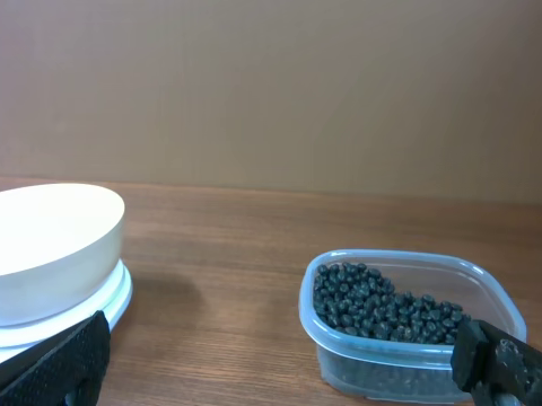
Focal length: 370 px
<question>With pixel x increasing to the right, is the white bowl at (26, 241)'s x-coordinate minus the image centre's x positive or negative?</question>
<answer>Negative</answer>
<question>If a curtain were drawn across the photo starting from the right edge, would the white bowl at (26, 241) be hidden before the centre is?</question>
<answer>No</answer>
